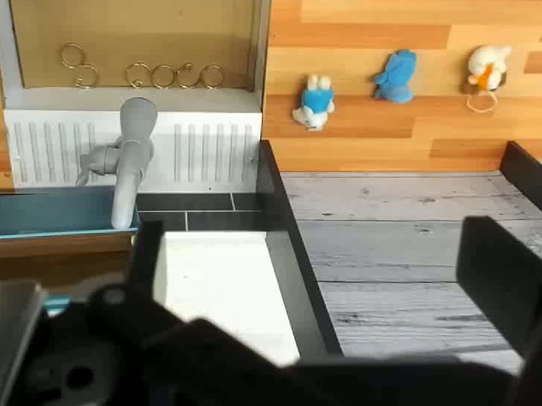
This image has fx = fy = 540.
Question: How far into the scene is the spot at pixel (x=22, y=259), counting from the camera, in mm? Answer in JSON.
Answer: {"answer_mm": 658}

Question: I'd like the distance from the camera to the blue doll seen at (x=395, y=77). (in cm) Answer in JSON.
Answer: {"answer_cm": 68.2}

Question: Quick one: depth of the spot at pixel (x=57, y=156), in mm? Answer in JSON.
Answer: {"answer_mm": 692}

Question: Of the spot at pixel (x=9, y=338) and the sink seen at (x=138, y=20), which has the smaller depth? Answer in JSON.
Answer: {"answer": "spot at pixel (x=9, y=338)"}

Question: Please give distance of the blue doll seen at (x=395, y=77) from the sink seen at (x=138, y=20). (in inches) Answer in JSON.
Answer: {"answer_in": 13.3}

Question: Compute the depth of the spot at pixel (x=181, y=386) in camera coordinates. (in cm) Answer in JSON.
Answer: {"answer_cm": 8.4}

